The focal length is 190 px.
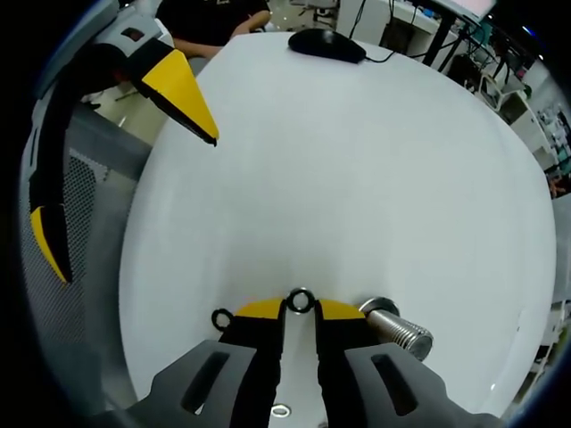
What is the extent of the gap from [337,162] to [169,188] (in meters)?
0.147

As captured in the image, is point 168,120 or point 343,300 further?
point 168,120

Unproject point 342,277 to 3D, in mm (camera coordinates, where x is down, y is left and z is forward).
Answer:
(41, -35, 124)

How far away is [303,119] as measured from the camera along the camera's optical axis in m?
0.155

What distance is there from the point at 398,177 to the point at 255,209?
0.395ft

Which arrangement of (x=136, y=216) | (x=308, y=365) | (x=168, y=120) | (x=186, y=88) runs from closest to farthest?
(x=186, y=88)
(x=308, y=365)
(x=136, y=216)
(x=168, y=120)

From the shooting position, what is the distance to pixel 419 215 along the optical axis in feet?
0.438

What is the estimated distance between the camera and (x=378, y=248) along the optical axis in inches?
5.04

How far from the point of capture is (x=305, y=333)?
11.5cm

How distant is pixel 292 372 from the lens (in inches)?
4.20

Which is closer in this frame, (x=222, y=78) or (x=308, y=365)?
(x=308, y=365)

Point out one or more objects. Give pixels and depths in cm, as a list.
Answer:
- washer (300, 300): 12.1 cm
- bolt (397, 331): 6.7 cm

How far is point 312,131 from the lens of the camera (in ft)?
0.497

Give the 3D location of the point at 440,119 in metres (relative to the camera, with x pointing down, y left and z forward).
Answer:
(-0.128, -0.191, 0.162)

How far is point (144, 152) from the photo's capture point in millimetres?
153

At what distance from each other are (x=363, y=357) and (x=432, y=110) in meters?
0.272

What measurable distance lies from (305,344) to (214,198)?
0.129m

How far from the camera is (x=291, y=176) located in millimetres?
142
